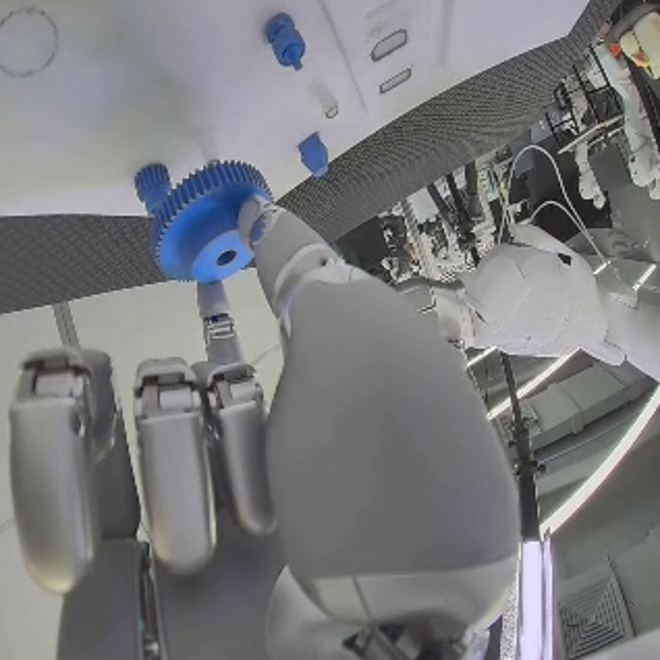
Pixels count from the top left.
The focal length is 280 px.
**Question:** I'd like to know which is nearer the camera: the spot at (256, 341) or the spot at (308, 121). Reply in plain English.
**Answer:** Looking at the spot at (256, 341) and the spot at (308, 121), what sits nearer the lens is the spot at (308, 121).

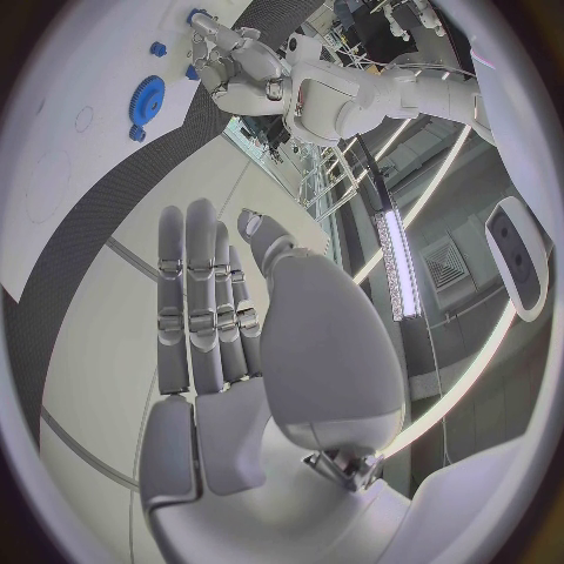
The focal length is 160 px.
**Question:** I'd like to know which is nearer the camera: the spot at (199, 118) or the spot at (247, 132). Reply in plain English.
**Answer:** Looking at the spot at (199, 118) and the spot at (247, 132), what sits nearer the lens is the spot at (199, 118).

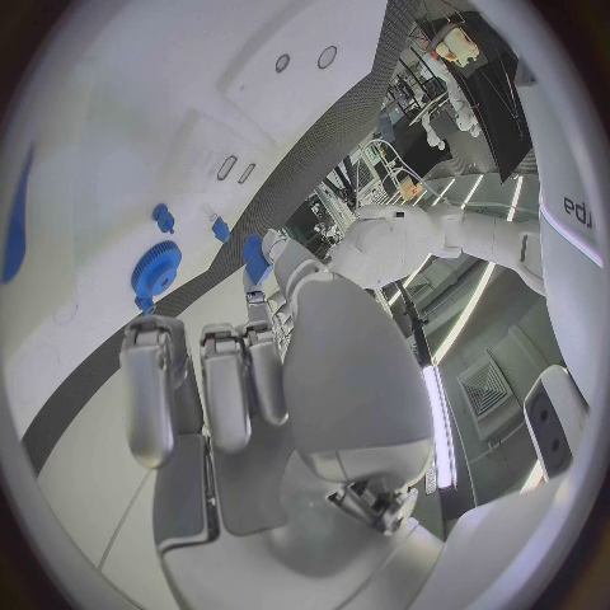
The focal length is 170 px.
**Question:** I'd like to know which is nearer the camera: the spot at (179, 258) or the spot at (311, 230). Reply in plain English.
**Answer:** Looking at the spot at (179, 258) and the spot at (311, 230), what sits nearer the lens is the spot at (179, 258).

